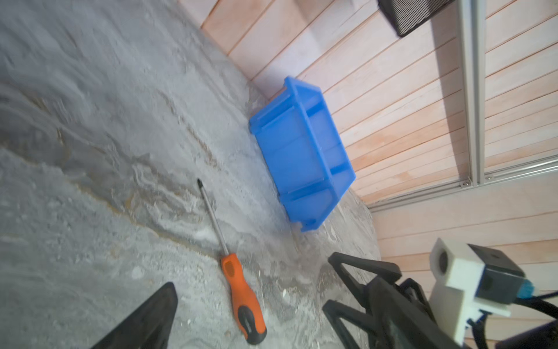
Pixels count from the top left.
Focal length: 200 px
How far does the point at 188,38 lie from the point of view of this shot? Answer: Estimated at 32.1 cm.
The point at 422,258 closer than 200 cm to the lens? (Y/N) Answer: Y
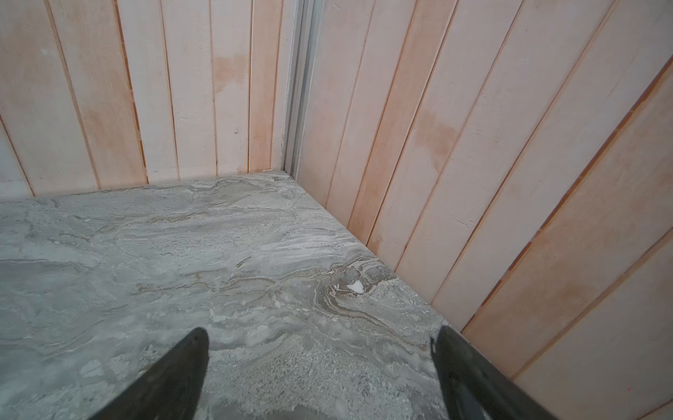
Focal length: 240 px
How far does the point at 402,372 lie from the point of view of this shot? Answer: Estimated at 22.2 cm.
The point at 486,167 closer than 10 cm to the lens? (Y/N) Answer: N
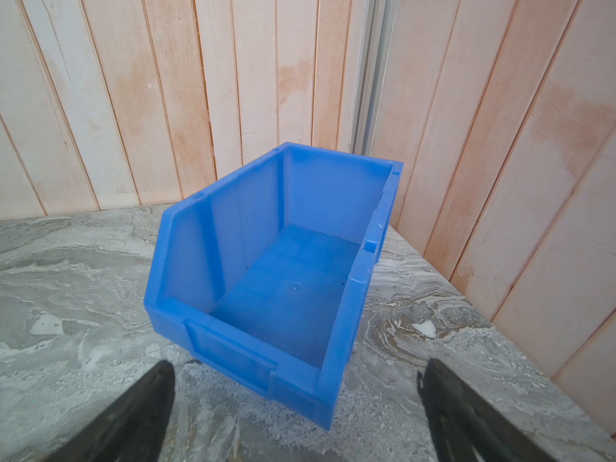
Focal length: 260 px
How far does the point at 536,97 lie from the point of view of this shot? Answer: Estimated at 25.3 cm.
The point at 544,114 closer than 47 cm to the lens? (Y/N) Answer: Y
